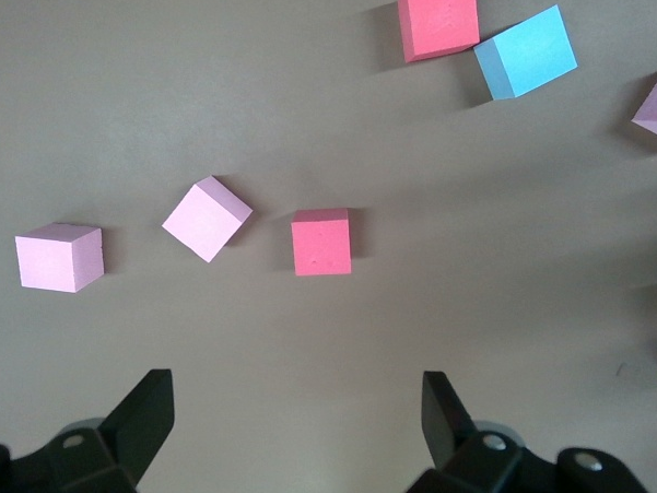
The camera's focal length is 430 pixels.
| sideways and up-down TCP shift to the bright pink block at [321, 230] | Right 0.8 centimetres, up 4.3 centimetres |
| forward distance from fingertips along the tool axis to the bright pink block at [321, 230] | 28.3 centimetres |
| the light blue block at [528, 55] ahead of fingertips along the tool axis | 24.1 centimetres |
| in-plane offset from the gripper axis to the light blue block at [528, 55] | Right 19.8 centimetres, up 20.8 centimetres |
